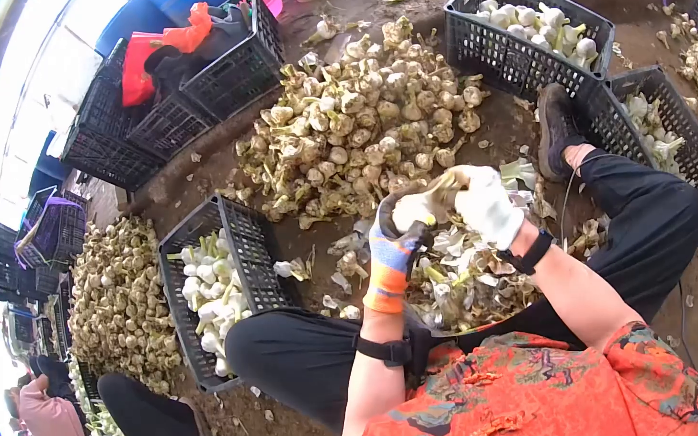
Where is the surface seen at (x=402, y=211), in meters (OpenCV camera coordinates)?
(0.069, -0.008, 0.384)

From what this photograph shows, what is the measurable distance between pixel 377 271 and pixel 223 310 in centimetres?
44.4

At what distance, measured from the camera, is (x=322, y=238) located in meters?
0.80

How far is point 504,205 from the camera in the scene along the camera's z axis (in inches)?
12.94

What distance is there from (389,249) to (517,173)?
1.677 feet

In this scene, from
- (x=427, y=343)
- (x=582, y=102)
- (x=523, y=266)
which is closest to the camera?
(x=523, y=266)

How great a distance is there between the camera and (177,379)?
0.90 meters

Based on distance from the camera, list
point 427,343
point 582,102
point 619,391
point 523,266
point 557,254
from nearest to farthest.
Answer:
point 619,391 < point 557,254 < point 523,266 < point 427,343 < point 582,102

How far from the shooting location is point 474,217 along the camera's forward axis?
1.109 ft

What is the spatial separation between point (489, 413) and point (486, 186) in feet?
0.85

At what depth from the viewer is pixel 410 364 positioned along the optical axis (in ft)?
1.25

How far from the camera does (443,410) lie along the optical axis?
230 millimetres

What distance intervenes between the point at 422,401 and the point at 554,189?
26.53 inches

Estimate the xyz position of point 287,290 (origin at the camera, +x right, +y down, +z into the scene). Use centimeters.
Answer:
(-17.0, 19.5, 77.2)

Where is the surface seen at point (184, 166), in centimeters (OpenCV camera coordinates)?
(-63.5, -19.2, 98.9)

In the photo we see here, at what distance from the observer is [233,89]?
80.2 cm

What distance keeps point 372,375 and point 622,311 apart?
1.092 feet

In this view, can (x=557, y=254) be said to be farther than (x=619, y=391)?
Yes

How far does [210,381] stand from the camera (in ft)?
2.06

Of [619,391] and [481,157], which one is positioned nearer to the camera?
[619,391]

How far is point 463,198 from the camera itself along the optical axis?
13.82 inches

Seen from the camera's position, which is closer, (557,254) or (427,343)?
(557,254)

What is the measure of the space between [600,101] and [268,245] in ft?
3.17
